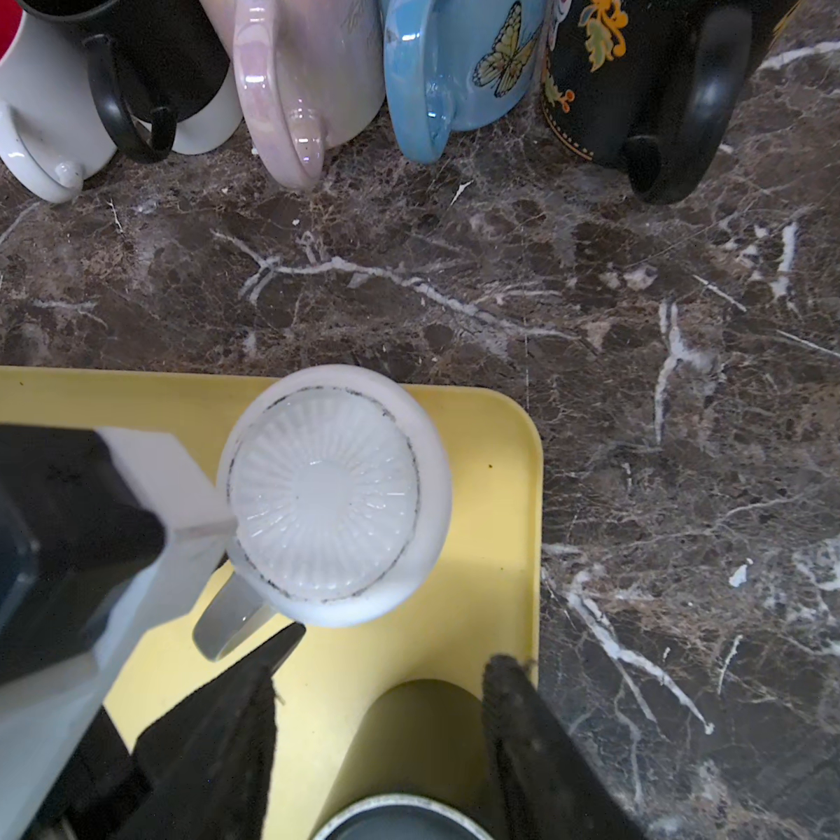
Pushing the white mug at (336,467) over toward the black mug at (649,65): right or left, camera view?
right
If the image were flipped so that left becomes right, which side of the black mug at (649,65) would the white mug at (336,467) be on, right or left?
right
In image coordinates where y increases downward, which object has the smaller y value: the white mug at (336,467) or the black mug at (649,65)?
the black mug
Turn the image upside down: which of the white mug at (336,467) or the black mug at (649,65) would now appear higher?
the white mug
